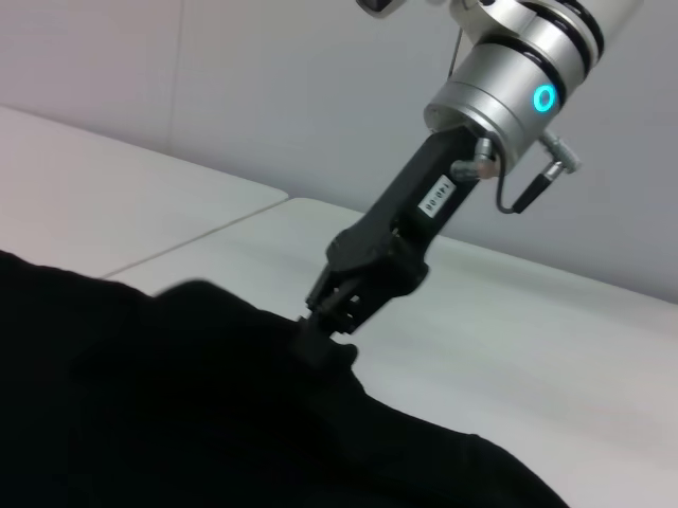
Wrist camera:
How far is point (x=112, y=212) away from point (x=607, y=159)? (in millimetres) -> 570 mm
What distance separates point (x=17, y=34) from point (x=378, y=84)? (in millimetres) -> 559 mm
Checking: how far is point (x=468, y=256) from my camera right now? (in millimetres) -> 781 mm
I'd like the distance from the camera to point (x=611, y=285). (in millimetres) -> 780 mm
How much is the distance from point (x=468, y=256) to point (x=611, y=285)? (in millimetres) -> 173 mm
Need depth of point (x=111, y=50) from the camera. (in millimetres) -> 934 mm
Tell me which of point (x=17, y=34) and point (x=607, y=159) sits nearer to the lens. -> point (x=607, y=159)
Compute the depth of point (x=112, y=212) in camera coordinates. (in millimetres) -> 684 mm
